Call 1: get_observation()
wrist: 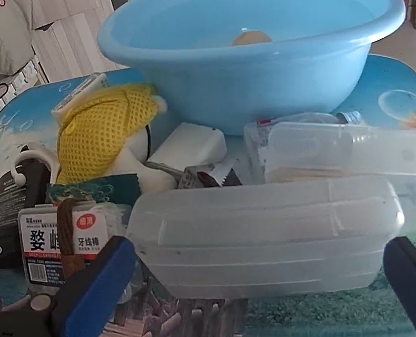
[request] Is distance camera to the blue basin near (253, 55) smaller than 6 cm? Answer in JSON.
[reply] {"answer": false}
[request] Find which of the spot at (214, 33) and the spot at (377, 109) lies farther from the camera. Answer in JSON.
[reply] {"answer": "spot at (214, 33)"}
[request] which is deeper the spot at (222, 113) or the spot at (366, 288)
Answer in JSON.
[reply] {"answer": "spot at (222, 113)"}
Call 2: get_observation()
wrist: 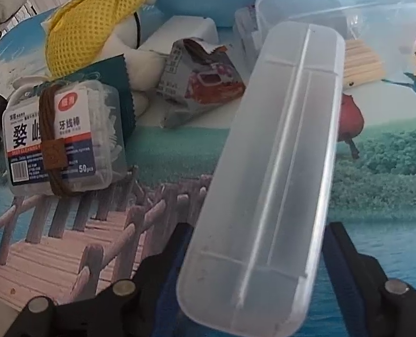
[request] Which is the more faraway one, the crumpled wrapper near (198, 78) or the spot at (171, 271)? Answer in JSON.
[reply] {"answer": "crumpled wrapper near (198, 78)"}
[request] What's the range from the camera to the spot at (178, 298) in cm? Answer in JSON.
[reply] {"answer_cm": 8.3}
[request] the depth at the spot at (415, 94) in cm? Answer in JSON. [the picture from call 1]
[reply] {"answer_cm": 23.2}
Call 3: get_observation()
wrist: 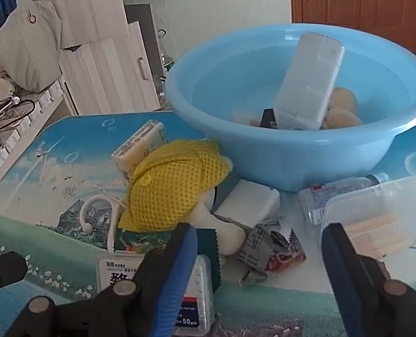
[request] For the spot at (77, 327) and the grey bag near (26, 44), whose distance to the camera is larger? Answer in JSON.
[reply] {"answer": "grey bag near (26, 44)"}
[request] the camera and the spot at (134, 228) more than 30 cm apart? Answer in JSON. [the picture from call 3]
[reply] {"answer": false}
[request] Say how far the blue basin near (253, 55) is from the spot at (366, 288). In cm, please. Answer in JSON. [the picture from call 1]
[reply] {"answer_cm": 13.5}
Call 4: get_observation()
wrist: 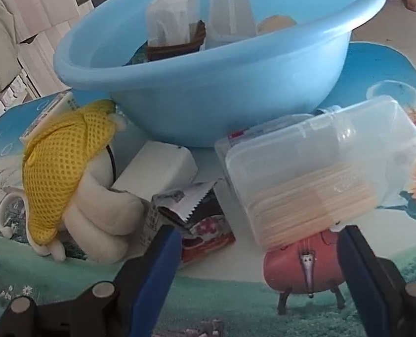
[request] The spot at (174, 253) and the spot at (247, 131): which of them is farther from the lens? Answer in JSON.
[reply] {"answer": "spot at (247, 131)"}
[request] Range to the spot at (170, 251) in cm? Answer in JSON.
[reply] {"answer_cm": 10.5}
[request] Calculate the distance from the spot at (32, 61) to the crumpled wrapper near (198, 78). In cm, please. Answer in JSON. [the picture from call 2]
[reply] {"answer_cm": 23.9}
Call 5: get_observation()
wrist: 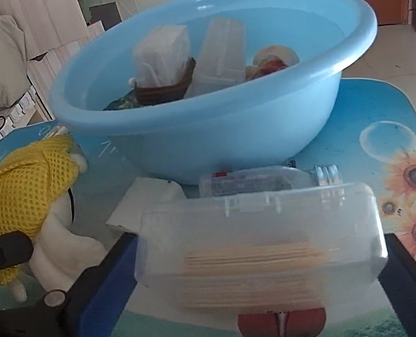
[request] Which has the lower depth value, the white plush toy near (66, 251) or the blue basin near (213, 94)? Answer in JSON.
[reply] {"answer": "blue basin"}
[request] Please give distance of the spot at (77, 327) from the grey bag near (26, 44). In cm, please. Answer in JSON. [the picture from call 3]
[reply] {"answer_cm": 102.2}
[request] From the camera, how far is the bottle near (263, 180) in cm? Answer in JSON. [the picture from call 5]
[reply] {"answer_cm": 16.5}
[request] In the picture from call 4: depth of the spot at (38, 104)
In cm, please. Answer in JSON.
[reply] {"answer_cm": 37.8}
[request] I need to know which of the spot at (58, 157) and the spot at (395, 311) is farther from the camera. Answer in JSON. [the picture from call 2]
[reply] {"answer": "spot at (58, 157)"}
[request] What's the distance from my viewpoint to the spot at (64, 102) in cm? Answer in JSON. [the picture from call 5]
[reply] {"answer_cm": 17.5}
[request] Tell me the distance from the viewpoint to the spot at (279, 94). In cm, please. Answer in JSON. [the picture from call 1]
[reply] {"answer_cm": 18.1}
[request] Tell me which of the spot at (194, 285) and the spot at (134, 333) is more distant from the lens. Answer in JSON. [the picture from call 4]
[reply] {"answer": "spot at (194, 285)"}
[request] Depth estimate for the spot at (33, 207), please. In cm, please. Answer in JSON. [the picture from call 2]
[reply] {"answer_cm": 17.1}
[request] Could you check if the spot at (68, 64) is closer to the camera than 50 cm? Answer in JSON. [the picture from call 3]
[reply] {"answer": false}
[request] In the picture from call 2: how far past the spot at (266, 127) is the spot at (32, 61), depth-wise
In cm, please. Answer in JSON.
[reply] {"answer_cm": 17.9}
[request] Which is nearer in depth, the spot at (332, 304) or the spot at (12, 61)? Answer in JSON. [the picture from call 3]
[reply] {"answer": "spot at (332, 304)"}
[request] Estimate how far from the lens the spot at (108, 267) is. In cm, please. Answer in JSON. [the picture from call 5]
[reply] {"answer_cm": 9.4}
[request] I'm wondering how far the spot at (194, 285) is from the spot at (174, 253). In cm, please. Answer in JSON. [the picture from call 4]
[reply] {"answer_cm": 5.8}
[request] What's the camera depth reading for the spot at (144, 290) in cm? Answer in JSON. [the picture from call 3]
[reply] {"answer_cm": 8.1}
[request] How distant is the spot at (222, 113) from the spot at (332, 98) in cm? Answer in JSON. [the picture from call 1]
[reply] {"answer_cm": 8.1}
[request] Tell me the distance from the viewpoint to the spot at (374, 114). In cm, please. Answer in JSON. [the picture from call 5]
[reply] {"answer_cm": 22.7}
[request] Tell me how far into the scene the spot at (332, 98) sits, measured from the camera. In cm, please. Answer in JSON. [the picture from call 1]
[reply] {"answer_cm": 20.2}
